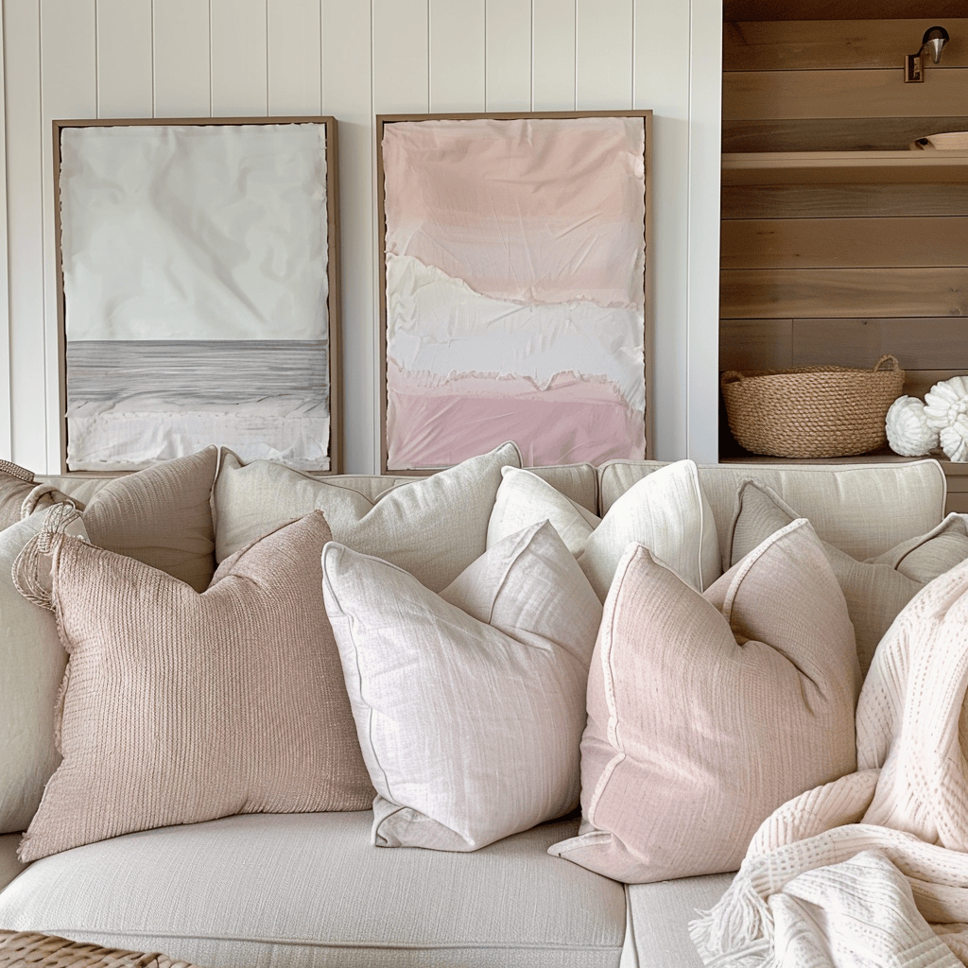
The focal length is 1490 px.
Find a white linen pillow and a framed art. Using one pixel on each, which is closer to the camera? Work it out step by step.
White linen pillow: at (468, 687), depth ≈ 204.9 cm
Framed art: at (513, 287), depth ≈ 330.2 cm
Compare the depths: 204.9 < 330.2
Closer: white linen pillow
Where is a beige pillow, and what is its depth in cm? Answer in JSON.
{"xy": [713, 709], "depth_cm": 198.8}
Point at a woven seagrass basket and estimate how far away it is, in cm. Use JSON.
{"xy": [812, 407], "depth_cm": 333.8}
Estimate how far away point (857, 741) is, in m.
2.043
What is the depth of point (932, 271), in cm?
364.7
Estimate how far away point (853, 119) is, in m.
3.617
